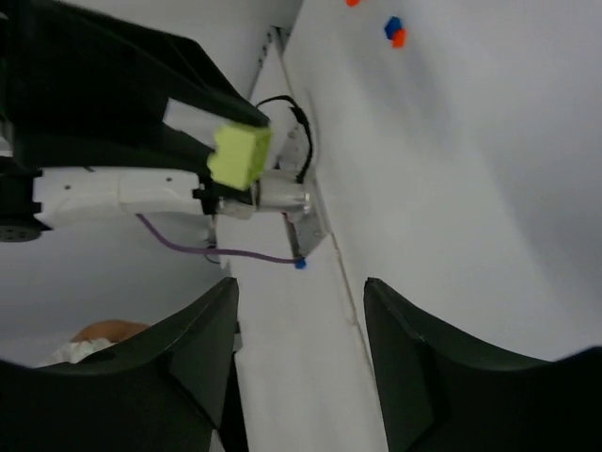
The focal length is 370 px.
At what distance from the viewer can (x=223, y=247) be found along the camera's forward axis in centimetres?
103.8

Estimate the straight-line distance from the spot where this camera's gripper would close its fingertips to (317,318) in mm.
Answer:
414

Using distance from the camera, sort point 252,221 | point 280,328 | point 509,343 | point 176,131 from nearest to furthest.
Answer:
point 176,131, point 509,343, point 280,328, point 252,221

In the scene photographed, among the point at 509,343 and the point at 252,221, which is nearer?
the point at 509,343

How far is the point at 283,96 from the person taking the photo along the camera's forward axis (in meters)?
0.602

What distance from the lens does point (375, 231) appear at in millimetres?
424

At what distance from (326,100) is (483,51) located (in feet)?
0.839

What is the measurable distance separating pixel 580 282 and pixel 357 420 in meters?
0.322

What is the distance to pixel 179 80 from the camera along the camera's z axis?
19.5 centimetres

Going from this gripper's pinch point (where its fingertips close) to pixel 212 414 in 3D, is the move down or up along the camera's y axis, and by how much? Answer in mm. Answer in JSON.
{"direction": "down", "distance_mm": 33}

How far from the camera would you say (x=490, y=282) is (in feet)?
0.958

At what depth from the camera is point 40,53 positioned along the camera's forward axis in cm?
16.2

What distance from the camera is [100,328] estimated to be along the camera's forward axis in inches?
41.05

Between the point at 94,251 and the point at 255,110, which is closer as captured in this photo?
the point at 255,110

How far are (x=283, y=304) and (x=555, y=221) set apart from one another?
0.486m

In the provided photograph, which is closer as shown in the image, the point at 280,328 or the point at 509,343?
the point at 509,343

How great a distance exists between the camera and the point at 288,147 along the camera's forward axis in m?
0.608

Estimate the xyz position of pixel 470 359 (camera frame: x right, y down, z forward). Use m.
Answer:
(0.030, 0.024, 0.068)

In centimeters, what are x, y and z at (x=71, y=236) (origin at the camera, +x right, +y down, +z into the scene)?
(-69.5, 1.8, 107.6)

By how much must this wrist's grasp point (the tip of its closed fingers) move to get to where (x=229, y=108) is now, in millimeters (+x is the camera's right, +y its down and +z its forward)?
(-41, -90, 58)

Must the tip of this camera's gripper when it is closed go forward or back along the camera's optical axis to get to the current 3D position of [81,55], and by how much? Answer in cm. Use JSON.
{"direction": "forward", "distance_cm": 2.3}

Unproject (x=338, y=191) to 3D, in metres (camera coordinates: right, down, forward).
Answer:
(0.041, -0.052, 0.497)

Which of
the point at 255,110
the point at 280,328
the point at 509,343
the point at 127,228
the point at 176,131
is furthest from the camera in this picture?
the point at 127,228

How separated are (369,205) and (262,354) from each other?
474 mm

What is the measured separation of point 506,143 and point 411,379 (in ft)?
0.809

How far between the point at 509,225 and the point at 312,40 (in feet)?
1.379

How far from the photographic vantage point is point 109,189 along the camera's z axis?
1.534ft
